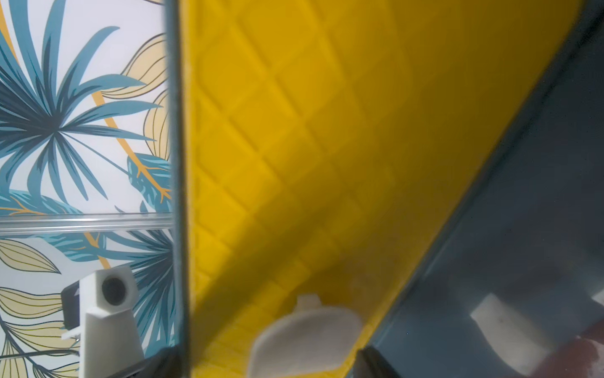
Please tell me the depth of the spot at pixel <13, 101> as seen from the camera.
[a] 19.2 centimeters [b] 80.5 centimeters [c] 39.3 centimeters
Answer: c
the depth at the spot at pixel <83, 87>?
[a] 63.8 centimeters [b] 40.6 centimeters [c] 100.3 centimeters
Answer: b
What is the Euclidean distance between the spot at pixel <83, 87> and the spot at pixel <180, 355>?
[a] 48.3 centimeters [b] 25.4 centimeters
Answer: a
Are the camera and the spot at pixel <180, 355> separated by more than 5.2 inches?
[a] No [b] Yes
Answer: a
